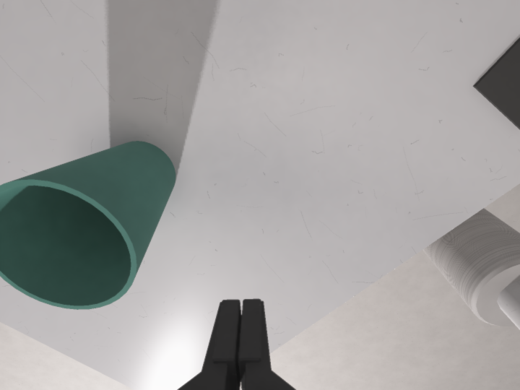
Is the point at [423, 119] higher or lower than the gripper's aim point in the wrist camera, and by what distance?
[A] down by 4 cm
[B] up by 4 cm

B

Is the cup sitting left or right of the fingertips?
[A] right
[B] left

B

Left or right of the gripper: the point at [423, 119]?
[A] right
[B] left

A

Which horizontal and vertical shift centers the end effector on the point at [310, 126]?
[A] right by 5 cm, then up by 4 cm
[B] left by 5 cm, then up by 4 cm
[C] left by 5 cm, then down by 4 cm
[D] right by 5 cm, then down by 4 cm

A

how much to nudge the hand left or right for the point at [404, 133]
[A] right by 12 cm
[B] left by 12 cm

A

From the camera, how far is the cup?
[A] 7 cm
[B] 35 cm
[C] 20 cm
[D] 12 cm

C

